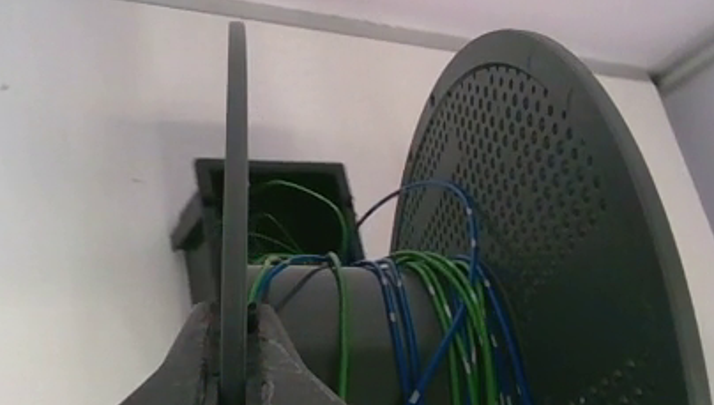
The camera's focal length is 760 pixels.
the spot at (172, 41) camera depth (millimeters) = 656
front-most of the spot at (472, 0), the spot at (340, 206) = spot at (340, 206)
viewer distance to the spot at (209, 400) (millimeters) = 93
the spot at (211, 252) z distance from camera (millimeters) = 505
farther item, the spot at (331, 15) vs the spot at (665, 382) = spot at (331, 15)
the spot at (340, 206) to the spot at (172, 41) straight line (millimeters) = 226
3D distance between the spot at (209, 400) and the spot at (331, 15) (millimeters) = 711
